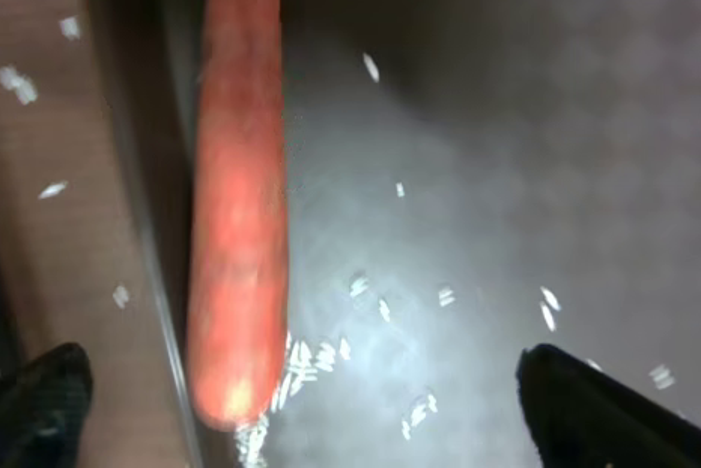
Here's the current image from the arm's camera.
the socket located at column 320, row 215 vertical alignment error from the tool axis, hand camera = Not in frame.
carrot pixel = column 238, row 182
